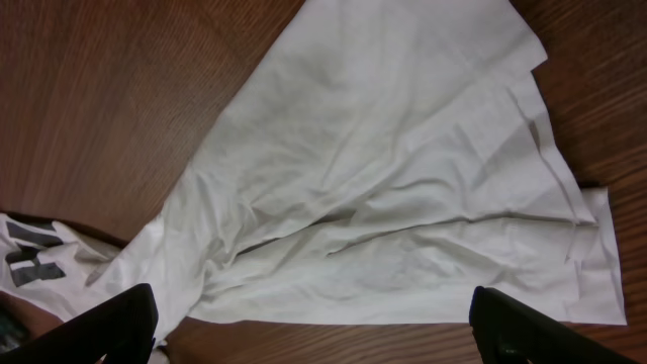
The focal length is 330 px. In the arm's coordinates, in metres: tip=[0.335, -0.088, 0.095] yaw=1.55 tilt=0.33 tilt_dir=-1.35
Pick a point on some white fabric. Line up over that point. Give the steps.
White fabric: pixel (376, 193)
Where the gripper would land: (382, 156)
Gap right in the picture ≈ -0.001 m
Gap up in the picture ≈ -0.025 m
Picture right, in the arm's axes = (cos(yaw), sin(yaw)) = (cos(1.55), sin(1.55)) = (0.021, 1.000)
Picture up, in the arm's axes = (-sin(yaw), cos(yaw)) = (-1.000, 0.021)
Move = gap right × picture right + gap up × picture up = -0.001 × (0.021, 1.000) + (-0.025) × (-1.000, 0.021) = (0.025, -0.002) m
Goal = tip + move = (0.335, -0.088) + (0.025, -0.002) = (0.360, -0.090) m
Distance to move = √(0.025² + (-0.002)²) = 0.025 m
Already lined up (within 0.02 m)? 0.025 ≥ 0.02, so no
